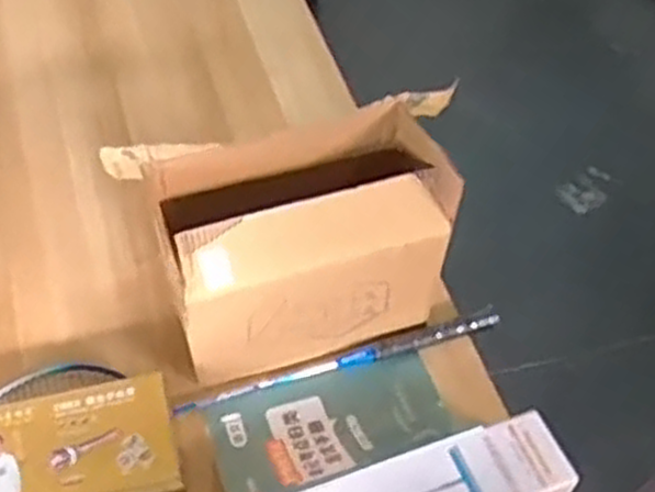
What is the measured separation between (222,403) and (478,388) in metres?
0.295

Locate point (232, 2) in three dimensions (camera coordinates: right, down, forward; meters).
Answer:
(-0.149, -0.373, 1.351)

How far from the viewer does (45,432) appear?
86.2 cm

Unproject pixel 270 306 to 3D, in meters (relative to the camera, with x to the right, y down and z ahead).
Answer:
(-0.061, 0.065, 0.907)

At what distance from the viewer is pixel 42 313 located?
1.011 meters

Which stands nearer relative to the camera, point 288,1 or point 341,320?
point 341,320

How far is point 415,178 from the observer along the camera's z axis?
89.2 centimetres

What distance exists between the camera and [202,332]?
2.935 feet

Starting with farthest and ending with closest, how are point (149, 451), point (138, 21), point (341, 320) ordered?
1. point (138, 21)
2. point (341, 320)
3. point (149, 451)

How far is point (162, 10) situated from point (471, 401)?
774 millimetres

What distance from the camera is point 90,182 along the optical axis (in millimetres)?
1121

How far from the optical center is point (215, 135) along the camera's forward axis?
48.94 inches

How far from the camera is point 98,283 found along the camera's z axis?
41.41 inches

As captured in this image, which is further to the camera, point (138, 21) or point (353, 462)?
point (138, 21)

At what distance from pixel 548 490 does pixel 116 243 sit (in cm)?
57.8

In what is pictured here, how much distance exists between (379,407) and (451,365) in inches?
4.15

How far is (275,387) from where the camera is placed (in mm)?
967

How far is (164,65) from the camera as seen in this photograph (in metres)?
1.305

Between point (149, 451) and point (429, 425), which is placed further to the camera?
point (429, 425)

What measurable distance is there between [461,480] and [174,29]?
32.87 inches

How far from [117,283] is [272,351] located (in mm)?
242

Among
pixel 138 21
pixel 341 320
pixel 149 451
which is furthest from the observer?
pixel 138 21

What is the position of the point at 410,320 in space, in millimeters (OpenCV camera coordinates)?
(100, 91, 1058)
